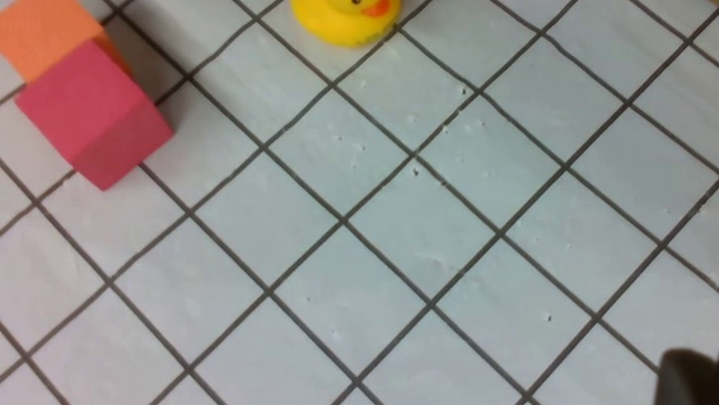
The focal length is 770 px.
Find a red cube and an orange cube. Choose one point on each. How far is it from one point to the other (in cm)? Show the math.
Red cube: at (94, 113), depth ≈ 28.7 cm
Orange cube: at (46, 23), depth ≈ 30.1 cm
Offset in the image plane ≈ 4.4 cm
Depth offset = 30.1 − 28.7 = 1.4 cm
Distance = √(offset in the image plane² + depth offset²) = √(4.4² + 1.4²) = 4.6 cm
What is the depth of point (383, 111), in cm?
32.3
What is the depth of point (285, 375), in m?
0.285
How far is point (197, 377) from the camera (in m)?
0.285
